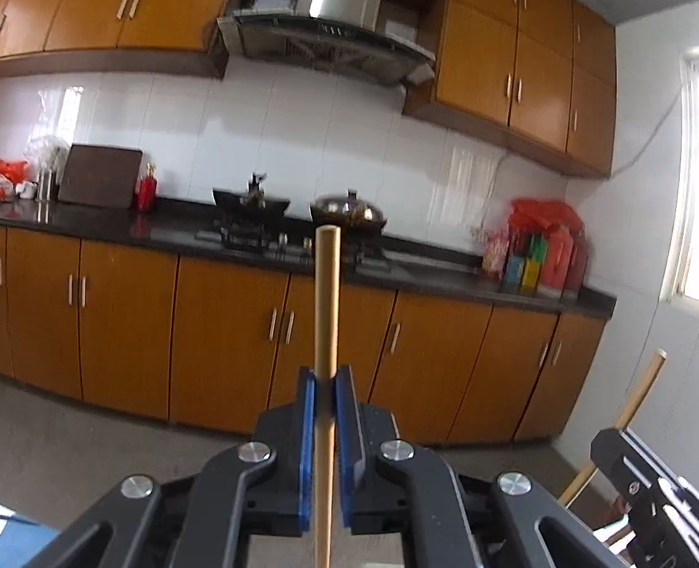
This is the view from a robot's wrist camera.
* **greater camera distance (the upright wooden chopstick at <327, 315>, the stove at <264, 228>):** The stove.
* **point <398, 171> depth estimate:** 1.75 m.
* **range point <88, 165> to the stove at <264, 228>:** 0.95 m.
* **point <517, 375> observed depth:** 1.49 m.
* **point <346, 443> vs point <607, 260> nearer camera:** Point <346, 443>.
